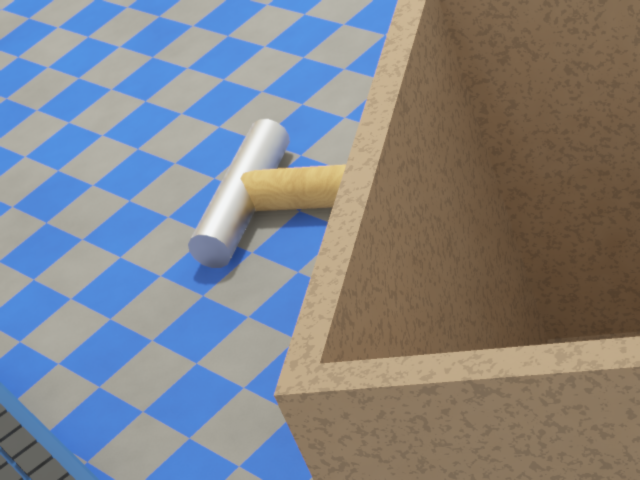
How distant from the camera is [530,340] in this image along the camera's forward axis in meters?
0.804

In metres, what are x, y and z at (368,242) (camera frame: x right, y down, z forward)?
(0.018, 0.001, 0.598)

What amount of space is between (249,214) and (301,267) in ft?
0.190

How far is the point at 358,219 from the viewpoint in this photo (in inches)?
23.41

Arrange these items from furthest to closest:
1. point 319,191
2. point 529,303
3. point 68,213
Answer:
point 68,213
point 319,191
point 529,303

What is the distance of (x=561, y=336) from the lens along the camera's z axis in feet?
2.737

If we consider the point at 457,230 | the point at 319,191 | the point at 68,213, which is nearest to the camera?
the point at 457,230

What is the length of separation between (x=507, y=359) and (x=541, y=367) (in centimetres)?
1.2

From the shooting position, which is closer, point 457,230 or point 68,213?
point 457,230

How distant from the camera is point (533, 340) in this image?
0.809 meters

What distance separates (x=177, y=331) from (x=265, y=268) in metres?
0.064

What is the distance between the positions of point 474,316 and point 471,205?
5.1 centimetres

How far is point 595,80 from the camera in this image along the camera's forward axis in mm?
728

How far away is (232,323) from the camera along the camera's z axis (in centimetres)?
93.5

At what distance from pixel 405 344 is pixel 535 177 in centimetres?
17.5

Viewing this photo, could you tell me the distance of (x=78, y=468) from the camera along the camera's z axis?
0.859m

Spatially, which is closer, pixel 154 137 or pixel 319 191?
pixel 319 191

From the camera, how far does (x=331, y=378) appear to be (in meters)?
0.533

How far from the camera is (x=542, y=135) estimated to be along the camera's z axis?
0.754m

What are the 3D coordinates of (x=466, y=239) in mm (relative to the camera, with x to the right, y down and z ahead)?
(64, 0, 718)

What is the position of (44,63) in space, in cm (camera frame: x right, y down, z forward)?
(-20.9, -13.4, 125.2)

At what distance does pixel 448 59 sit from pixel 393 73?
0.066 metres
